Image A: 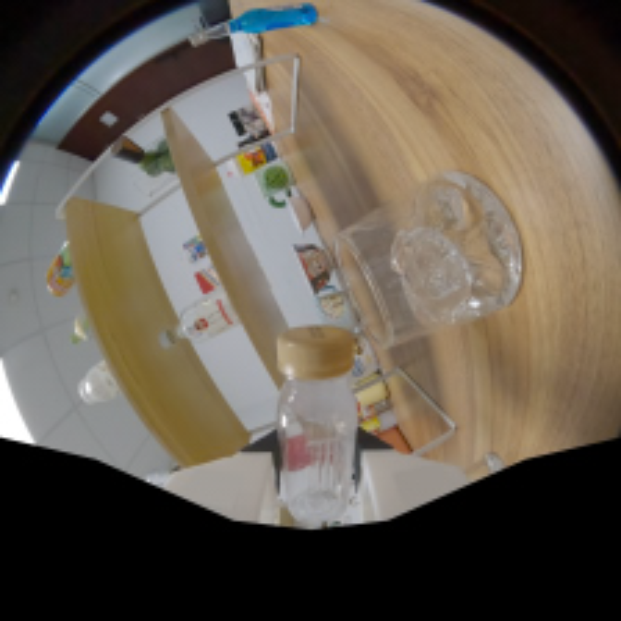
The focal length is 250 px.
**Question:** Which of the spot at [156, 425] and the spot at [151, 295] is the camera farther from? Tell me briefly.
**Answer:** The spot at [151, 295] is further away.

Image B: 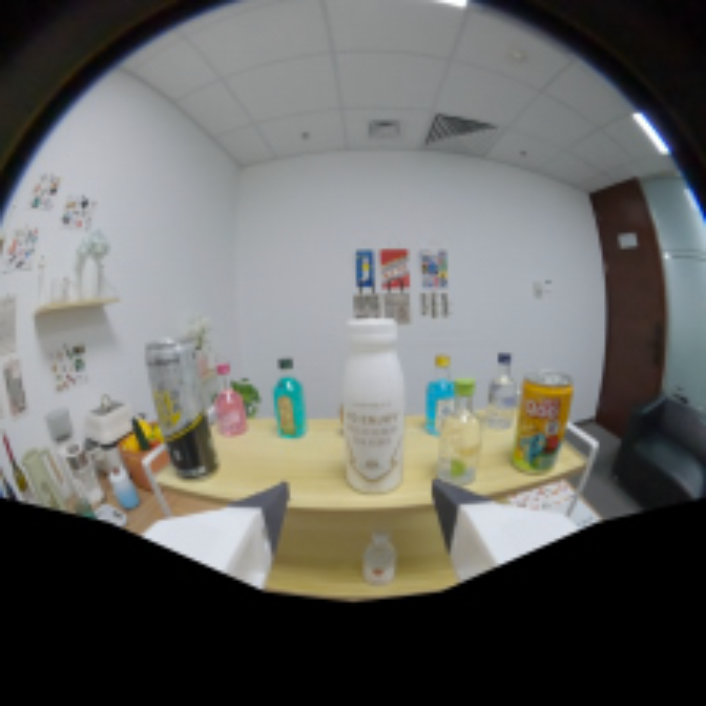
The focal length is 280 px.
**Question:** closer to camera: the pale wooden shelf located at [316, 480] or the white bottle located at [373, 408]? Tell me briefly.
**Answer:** Closer: the white bottle

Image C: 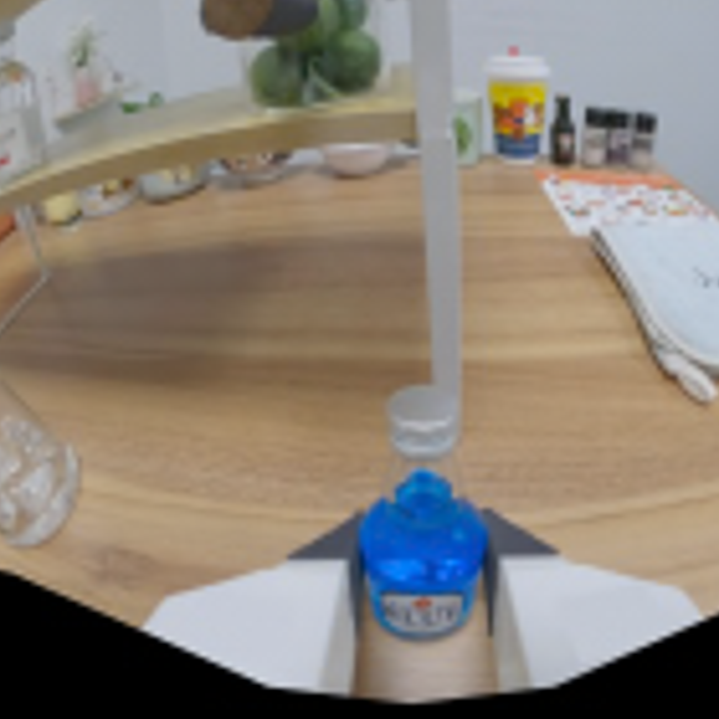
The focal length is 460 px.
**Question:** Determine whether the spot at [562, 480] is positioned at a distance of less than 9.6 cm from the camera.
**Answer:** no

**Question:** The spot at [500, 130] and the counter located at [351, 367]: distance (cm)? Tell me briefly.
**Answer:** Close to 42.1 cm.

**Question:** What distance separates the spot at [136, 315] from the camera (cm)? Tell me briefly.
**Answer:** It's 36.0 cm away.

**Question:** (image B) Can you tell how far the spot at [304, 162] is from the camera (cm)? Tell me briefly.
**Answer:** 183.4 cm, roughly.

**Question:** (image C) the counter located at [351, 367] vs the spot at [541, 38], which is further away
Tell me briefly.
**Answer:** The spot at [541, 38], by depth.

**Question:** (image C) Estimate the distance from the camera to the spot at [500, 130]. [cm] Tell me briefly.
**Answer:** Estimated at 50.8 cm.

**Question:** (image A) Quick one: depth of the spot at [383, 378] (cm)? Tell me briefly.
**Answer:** The spot at [383, 378] sits about 42.8 cm away.

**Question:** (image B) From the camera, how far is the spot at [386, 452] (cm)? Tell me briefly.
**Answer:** The camera is 21.3 cm from the spot at [386, 452].

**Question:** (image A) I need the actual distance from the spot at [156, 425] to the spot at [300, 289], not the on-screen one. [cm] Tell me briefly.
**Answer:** It's about 187.8 cm.

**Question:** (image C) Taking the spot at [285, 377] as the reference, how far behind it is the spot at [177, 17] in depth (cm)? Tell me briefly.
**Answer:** About 122.4 cm.

